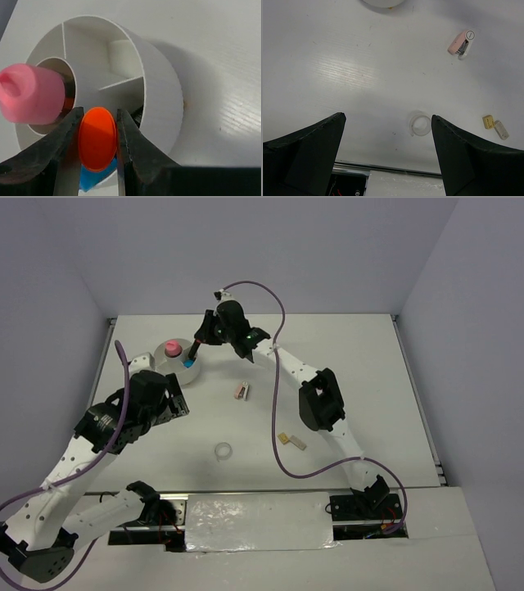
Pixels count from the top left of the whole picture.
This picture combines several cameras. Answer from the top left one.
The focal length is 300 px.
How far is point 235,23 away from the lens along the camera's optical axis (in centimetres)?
27.6

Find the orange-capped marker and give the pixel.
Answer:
(96, 139)

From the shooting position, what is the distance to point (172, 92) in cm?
24.4

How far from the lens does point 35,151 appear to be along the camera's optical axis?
88mm

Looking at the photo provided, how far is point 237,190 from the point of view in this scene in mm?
34

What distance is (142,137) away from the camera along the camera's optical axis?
10.5 cm

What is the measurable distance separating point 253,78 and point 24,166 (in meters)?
0.23

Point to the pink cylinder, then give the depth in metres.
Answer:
(27, 95), 0.192 metres

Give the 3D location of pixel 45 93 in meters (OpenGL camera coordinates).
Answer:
(-0.057, 0.003, -0.197)

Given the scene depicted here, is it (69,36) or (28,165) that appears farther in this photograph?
(69,36)

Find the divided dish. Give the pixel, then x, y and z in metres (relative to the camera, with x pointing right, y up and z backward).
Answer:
(162,76), at (0.024, 0.017, -0.235)

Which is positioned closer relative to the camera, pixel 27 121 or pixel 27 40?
pixel 27 121

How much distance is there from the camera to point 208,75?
284 millimetres

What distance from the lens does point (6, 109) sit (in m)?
0.20

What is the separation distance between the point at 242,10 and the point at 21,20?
1.087 ft

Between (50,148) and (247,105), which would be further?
(247,105)

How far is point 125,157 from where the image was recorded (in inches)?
3.57

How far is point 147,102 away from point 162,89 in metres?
0.03

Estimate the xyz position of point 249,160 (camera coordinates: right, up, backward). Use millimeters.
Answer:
(98, -52, -257)

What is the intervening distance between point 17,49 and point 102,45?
0.665ft
